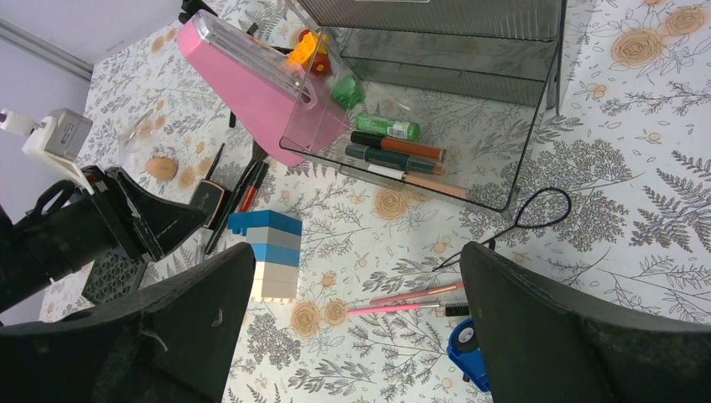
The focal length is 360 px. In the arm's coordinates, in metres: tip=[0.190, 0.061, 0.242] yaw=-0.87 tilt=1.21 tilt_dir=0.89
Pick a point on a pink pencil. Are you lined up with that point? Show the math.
Pink pencil: pixel (376, 310)
Where the gripper would land if it went straight down: (469, 286)
Offset right in the image ≈ -0.098 m
Offset up in the image ≈ -0.021 m
Image right, in the arm's axes = (cos(yaw), sin(yaw)) = (cos(-0.87), sin(-0.87)) = (0.645, -0.764)
Image up, in the arm's axes = (-sin(yaw), cos(yaw)) = (0.764, 0.645)
Move = offset right · image right + offset up · image up = -0.098 · (0.645, -0.764) + (-0.021) · (0.764, 0.645) = (-0.079, 0.061) m
Target = tip + move = (0.190, 0.061) + (-0.079, 0.061) = (0.111, 0.122) m
Distance to move = √((-0.079)² + 0.061²) = 0.100 m
Lined up (within 0.02 m)? 0.100 ≥ 0.02, so no
